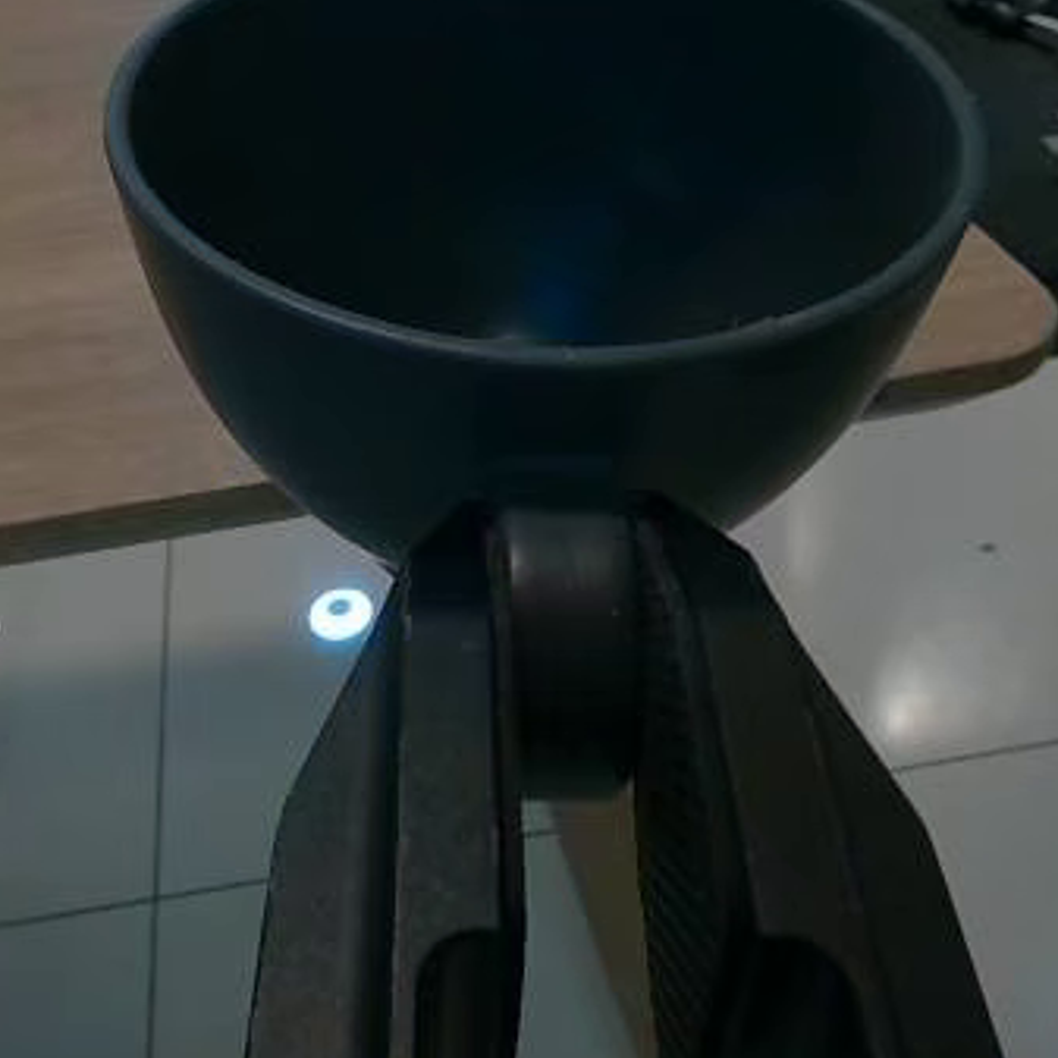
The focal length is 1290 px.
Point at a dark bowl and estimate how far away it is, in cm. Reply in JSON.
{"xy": [541, 215], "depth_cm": 17.4}
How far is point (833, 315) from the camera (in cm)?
9.9
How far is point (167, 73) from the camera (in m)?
0.132
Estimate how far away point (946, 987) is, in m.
0.067
